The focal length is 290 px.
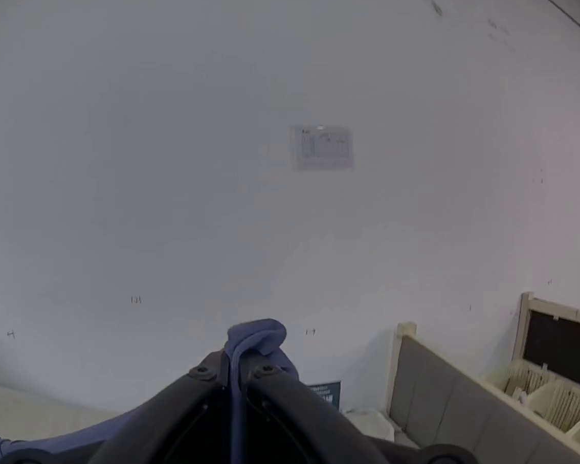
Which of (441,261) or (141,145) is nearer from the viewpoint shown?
(141,145)

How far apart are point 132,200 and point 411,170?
3.391 ft

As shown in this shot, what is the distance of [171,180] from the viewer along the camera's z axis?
91.2 centimetres

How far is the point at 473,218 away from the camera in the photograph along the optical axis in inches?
43.72

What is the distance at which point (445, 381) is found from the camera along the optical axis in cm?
67.1

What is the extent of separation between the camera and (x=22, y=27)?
0.759 metres

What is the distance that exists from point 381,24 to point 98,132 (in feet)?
4.119

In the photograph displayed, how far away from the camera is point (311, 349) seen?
998mm

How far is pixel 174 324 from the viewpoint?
91.4 centimetres

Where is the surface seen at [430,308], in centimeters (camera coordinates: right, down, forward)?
(57.4, 30.2, 107.7)

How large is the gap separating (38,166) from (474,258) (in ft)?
6.023

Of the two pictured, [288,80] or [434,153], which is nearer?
[288,80]

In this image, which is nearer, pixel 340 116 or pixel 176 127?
pixel 176 127

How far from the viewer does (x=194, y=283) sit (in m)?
0.927

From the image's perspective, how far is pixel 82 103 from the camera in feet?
2.777

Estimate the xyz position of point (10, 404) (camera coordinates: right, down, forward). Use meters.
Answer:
(-1.050, 0.710, 0.625)

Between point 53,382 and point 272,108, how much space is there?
1.410m

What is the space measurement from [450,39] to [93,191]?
1.730 metres

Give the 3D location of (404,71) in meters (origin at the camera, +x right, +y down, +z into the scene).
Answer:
(0.503, -0.656, 1.052)

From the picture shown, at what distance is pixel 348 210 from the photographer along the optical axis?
3.328 feet

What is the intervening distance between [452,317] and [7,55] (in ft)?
7.876
